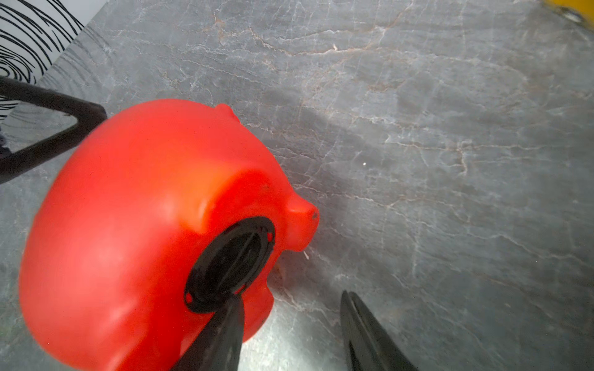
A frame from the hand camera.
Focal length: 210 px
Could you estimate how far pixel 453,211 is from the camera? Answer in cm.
~12.4 centimeters

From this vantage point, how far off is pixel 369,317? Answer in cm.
~7.6 centimeters

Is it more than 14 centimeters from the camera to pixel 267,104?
yes

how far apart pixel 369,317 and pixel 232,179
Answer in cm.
~6.8 centimeters

